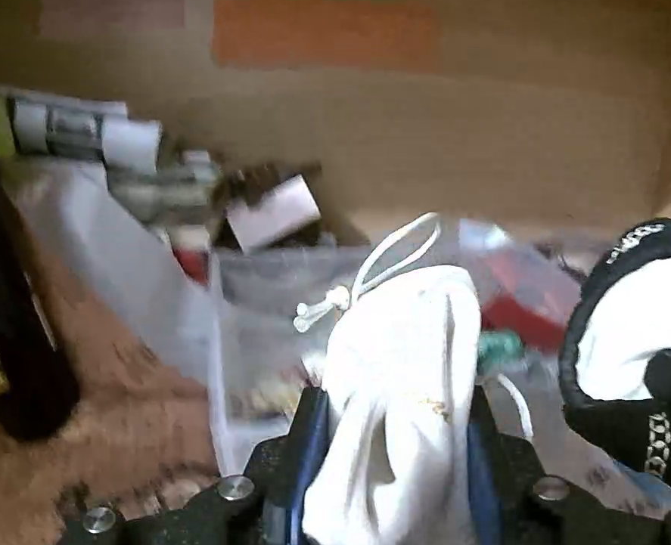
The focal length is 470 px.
### Quick one: depth of the surface at (466, 94)? Measure in cm.
Maybe 41.5 cm.

### How far is the surface at (158, 217) to the surface at (466, 94)? Measure in cm.
Approximately 30.2 cm.

### How far into the scene is the surface at (411, 159), counting from the camera? Measure in cm.
Around 44.2 cm.

### Camera-to-surface at (492, 190) range? Measure in cm.
I'd estimate 46.6 cm.

### Distance of the surface at (443, 160) from the lens? Measure in cm.
44.6 cm or so.

### how far away is the surface at (421, 35) from the camera in this shot
Measure in cm.
Roughly 38.2 cm from the viewpoint.

